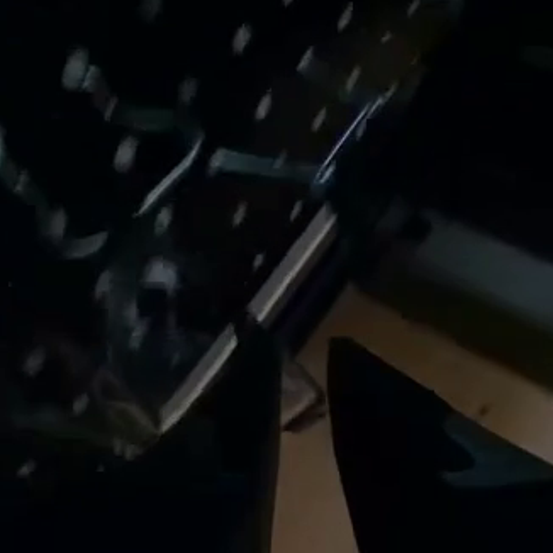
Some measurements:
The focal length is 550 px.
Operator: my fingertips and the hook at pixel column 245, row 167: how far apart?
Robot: About 0.131 meters.
